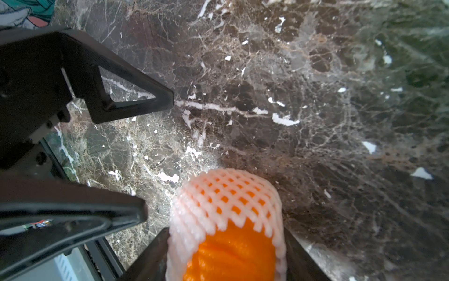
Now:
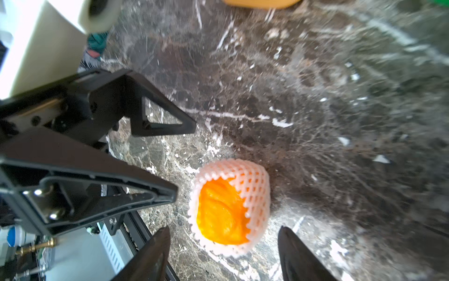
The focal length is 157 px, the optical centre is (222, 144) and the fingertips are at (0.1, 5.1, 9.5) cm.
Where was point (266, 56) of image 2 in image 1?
[264, 28]
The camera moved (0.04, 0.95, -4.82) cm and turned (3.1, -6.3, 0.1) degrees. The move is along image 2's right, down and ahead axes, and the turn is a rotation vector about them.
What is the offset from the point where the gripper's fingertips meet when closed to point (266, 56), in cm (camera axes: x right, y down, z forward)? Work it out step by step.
In image 1: (264, 28)
Lens distortion: small
Without the rotation = (264, 28) rotated by (-3.1, 6.3, -0.1) degrees = (281, 37)
Parallax in y = 37 − 56 = -19 px
Pixels from centre = 37 − 144 = -107 px
Depth = (focal length × move down − pixels from centre × move ahead) / parallax = (157 × 0.95 − (-107) × (-4.82)) / (-19) = (149.15 − 515.74) / (-19) = -366.59 / (-19) = 19.3 cm
Right of the camera ≈ 5.4 cm
Down from the camera ≈ -10.1 cm
From the fingertips = (right, down, depth) − fingertips = (5.4, -10.1, 19.3) − (0.1, 5.1, 9.5) = (5.3, -15.2, 9.8) cm
Would closing now pinch that exact spot? no
